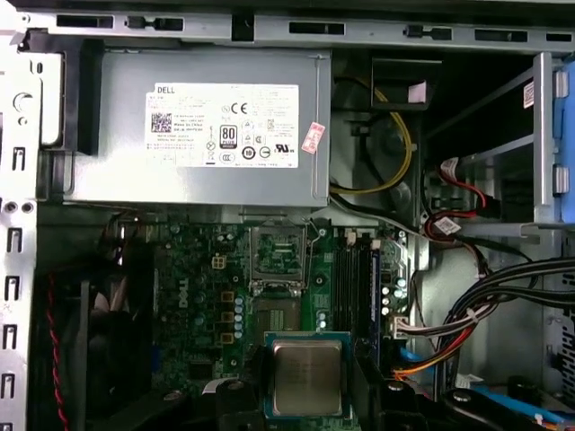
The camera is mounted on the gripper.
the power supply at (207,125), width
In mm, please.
approx. 79 millimeters
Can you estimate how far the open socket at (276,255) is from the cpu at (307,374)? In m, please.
approx. 0.173 meters
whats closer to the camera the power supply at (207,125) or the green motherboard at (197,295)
the power supply
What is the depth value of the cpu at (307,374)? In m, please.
approx. 0.151 meters
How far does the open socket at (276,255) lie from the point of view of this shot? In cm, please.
approx. 32.0 centimeters
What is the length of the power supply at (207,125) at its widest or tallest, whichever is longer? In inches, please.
approx. 4.5 inches
